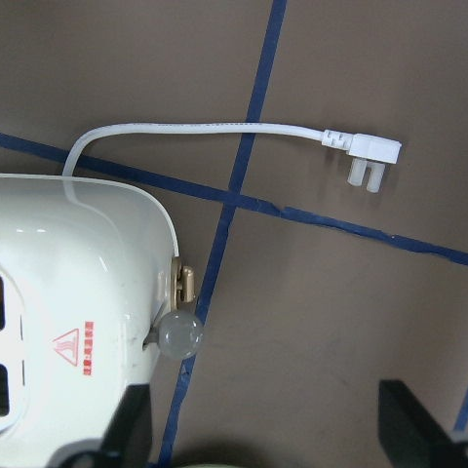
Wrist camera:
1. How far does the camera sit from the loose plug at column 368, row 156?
318 mm.
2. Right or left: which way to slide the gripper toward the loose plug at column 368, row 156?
Right.
